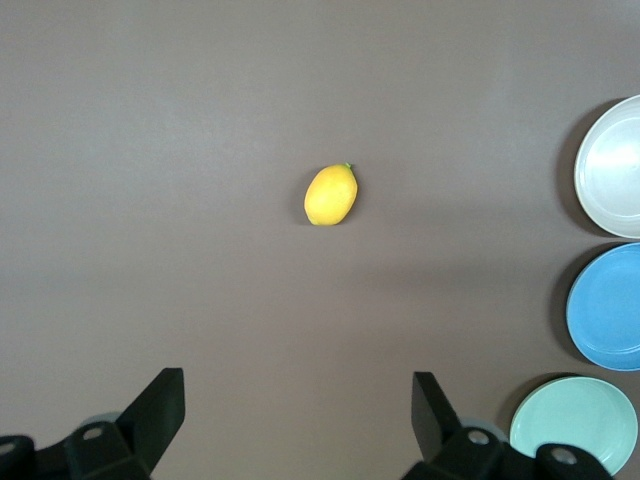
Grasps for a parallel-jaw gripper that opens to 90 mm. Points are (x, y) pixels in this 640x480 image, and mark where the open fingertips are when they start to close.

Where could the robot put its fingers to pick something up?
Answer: [[301, 210], [358, 177]]

